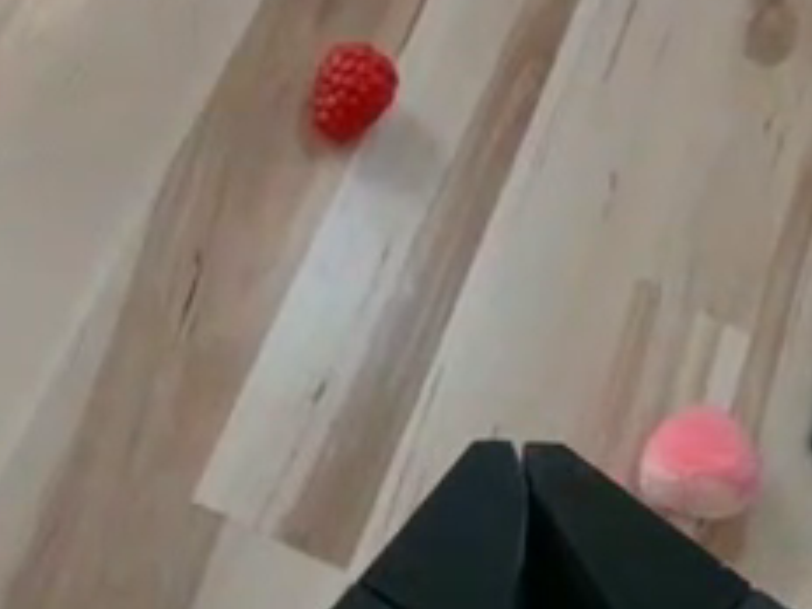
Sweeping your gaze up the frame from its lower edge, which would you notice first, the strawberry toy at [351, 96] or the pink ball at [701, 463]?
1: the pink ball
2: the strawberry toy
1

Working up from the photo's lower edge, would the pink ball at [701, 463] be met sooner than the strawberry toy at [351, 96]?
1: no
2: yes
2

One person says the strawberry toy at [351, 96] is left of the pink ball at [701, 463] in the camera view; another says right. Which word did the mistaken person use: right or left?
1: right
2: left
1

Project the centers of the strawberry toy at [351, 96] and the pink ball at [701, 463] onto the image's horizontal axis. Which end of the resulting interval, right or left, comes from the pink ball at [701, 463]?
1: left
2: right
2

